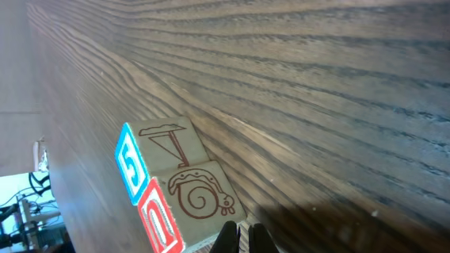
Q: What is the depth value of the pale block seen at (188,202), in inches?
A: 4.0 inches.
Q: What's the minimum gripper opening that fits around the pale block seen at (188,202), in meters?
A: 0.042 meters.
